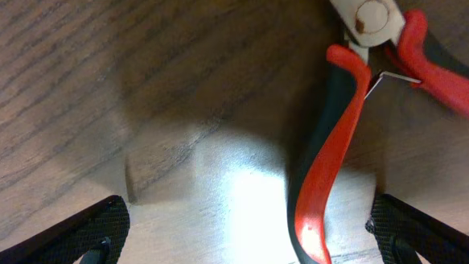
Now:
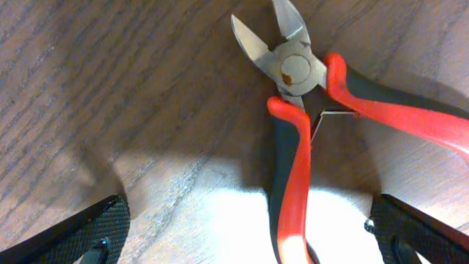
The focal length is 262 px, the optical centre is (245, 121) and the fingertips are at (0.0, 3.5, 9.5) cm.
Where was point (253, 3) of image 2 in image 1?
out of view
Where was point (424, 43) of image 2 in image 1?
out of view
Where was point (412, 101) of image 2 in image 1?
out of view
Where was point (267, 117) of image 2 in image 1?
[322, 65]
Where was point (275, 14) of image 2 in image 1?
out of view
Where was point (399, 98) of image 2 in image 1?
out of view
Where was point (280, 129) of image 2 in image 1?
[335, 79]
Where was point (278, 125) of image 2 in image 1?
[334, 76]
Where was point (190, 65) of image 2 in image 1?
out of view
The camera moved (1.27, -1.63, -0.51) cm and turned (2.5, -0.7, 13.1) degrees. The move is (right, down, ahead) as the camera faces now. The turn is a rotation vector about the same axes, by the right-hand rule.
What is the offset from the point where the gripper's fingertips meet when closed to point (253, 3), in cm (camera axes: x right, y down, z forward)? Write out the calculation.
In image 1: out of view, so can't triangulate
Depth ≈ 7.6 cm
Right of the camera = (x − centre x) × depth / focal length = (253 − 245) × 7.6 / 262 = 0.2 cm
Down from the camera = (y − centre y) × depth / focal length = (3 − 121) × 7.6 / 262 = -3.4 cm
Offset = (right, down, depth) − fingertips = (0.2, -3.4, 7.6) − (0.0, 3.5, 9.5) = (0.2, -6.9, -1.9) cm
Between the fingers? no
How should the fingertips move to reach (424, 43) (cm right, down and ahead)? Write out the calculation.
In image 1: out of view, so can't triangulate
Depth ≈ 7.8 cm
Right of the camera = (x − centre x) × depth / focal length = (424 − 245) × 7.8 / 262 = 5.3 cm
Down from the camera = (y − centre y) × depth / focal length = (43 − 121) × 7.8 / 262 = -2.3 cm
Offset = (right, down, depth) − fingertips = (5.3, -2.3, 7.8) − (0.0, 3.5, 9.5) = (5.3, -5.8, -1.7) cm
Between the fingers? no
